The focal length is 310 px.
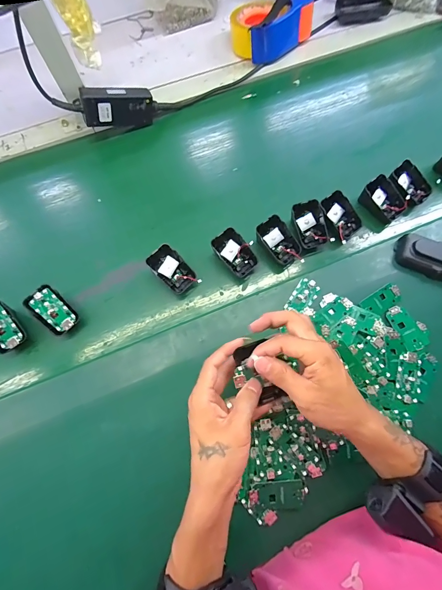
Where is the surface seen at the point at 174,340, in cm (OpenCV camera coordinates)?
(-6.5, 6.4, 42.5)

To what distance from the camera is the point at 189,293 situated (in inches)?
18.34

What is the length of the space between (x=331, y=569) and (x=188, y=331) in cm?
28.9

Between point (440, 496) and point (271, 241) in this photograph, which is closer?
point (440, 496)

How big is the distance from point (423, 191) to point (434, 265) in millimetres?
136

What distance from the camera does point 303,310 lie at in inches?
16.85

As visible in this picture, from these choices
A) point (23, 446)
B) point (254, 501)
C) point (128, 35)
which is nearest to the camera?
point (254, 501)

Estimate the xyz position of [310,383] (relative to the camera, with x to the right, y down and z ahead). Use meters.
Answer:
(0.086, 0.085, 0.293)

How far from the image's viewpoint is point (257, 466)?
36.7cm

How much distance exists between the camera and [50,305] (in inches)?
16.85

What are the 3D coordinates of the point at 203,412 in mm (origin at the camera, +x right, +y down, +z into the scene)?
(-16, 114, 296)

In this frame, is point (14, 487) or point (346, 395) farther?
point (14, 487)

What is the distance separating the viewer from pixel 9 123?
1.903ft

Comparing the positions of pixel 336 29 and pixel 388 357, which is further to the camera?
pixel 336 29

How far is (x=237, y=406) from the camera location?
0.996 feet

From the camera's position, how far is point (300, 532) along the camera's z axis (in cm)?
35.9

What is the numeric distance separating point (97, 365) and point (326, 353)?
1.019ft

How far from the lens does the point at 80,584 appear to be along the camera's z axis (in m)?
0.351

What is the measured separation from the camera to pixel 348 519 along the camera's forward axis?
0.346m

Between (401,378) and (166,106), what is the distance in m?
0.588

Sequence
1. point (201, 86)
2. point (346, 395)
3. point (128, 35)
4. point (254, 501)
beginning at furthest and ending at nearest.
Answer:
point (128, 35) > point (201, 86) > point (254, 501) > point (346, 395)

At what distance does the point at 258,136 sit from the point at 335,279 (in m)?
0.305

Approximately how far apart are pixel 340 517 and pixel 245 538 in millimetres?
113
